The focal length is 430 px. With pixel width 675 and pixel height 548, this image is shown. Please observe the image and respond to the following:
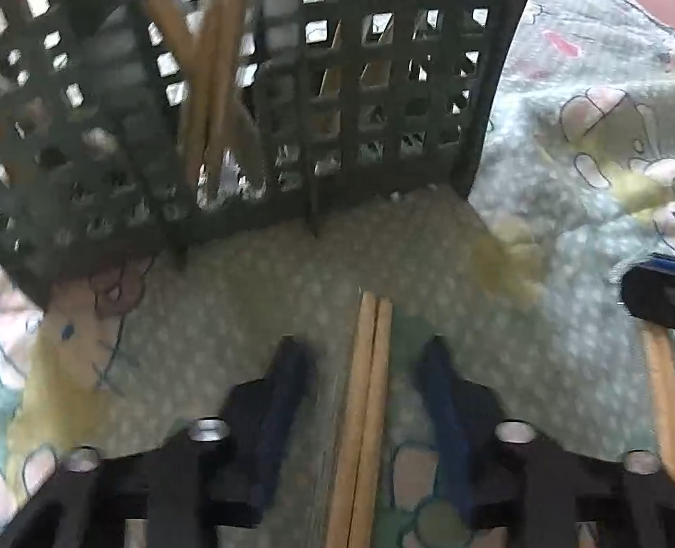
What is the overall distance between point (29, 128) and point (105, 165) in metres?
0.025

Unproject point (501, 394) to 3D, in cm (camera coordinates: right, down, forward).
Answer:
(4.8, 3.6, 11.6)

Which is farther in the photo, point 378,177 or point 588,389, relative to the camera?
point 378,177

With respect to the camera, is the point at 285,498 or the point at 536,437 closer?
the point at 536,437

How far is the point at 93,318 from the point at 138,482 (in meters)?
0.076

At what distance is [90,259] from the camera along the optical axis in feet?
0.427

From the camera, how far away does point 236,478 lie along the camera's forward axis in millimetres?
72

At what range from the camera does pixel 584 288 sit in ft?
0.437

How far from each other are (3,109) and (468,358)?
0.472 ft

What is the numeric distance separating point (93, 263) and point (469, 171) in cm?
13.7

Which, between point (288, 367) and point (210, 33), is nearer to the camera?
point (210, 33)

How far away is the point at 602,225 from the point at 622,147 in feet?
0.194

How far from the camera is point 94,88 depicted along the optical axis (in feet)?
0.266

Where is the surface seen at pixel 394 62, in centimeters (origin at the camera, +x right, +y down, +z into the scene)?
(1.5, -5.6, 10.4)

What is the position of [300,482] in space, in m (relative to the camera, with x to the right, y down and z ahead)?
(-0.010, 0.056, 0.105)

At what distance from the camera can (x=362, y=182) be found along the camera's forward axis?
143 millimetres

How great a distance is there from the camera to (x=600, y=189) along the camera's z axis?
15.6cm

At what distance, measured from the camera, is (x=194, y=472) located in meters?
0.070

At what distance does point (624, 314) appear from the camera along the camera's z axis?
0.128 meters

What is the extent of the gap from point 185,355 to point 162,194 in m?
0.048

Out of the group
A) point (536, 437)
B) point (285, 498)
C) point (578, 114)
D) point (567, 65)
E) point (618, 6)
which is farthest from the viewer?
point (618, 6)

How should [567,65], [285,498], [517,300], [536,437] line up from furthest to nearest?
[567,65] > [517,300] > [285,498] > [536,437]

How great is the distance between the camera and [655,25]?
0.263 meters
